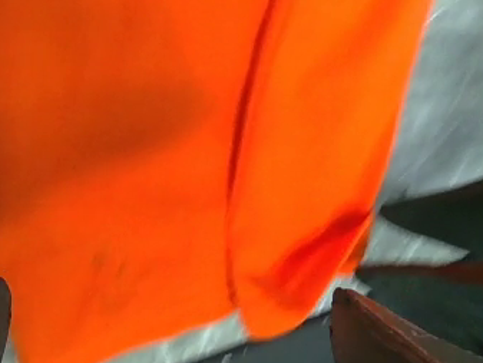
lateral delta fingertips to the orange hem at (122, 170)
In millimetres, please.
19 millimetres to the left
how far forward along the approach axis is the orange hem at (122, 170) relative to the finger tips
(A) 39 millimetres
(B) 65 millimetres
B
